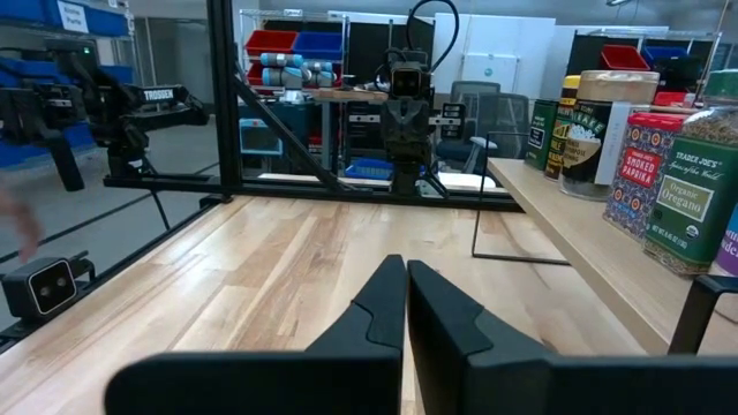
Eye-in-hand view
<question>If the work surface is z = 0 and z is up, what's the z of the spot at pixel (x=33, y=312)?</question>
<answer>approx. 0.021 m</answer>
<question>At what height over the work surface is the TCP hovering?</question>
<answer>approx. 0.198 m</answer>
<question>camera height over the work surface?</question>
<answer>approx. 0.254 m</answer>
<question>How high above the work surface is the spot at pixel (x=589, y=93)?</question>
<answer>approx. 0.243 m</answer>
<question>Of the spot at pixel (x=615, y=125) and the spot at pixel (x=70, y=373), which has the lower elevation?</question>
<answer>the spot at pixel (x=70, y=373)</answer>
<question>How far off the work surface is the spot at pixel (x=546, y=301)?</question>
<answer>approx. 0.000 m</answer>
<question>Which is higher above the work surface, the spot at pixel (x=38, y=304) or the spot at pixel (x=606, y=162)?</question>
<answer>the spot at pixel (x=606, y=162)</answer>
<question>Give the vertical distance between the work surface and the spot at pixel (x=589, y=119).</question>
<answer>approx. 0.222 m</answer>
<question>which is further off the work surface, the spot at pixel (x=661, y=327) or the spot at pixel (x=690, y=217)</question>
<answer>the spot at pixel (x=690, y=217)</answer>
